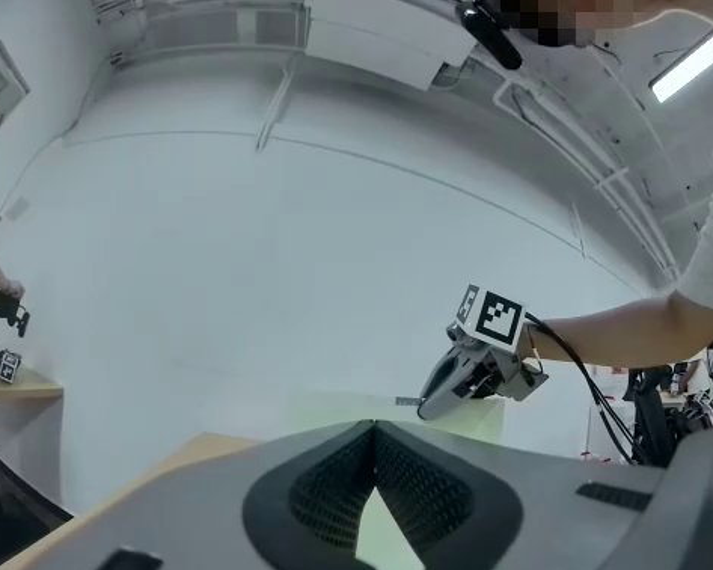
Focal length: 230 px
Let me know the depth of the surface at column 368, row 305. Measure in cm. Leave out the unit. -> 96.4
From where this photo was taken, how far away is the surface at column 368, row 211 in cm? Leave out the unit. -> 111.9
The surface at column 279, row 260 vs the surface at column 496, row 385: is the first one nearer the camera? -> no
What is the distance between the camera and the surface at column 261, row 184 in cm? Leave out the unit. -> 104.2
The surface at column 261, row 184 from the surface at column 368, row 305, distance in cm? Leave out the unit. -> 77.5
